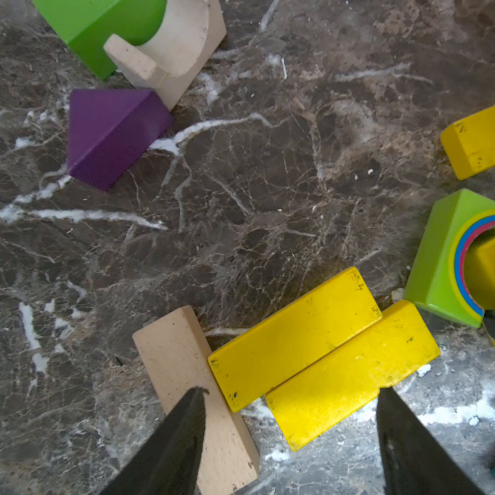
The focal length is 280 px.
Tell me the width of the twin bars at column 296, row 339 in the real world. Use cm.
3.0 cm

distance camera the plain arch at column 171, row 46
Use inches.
6.3 in

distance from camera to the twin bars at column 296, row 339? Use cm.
14.4 cm

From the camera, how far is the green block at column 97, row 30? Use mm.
146 mm

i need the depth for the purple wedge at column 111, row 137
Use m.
0.141 m

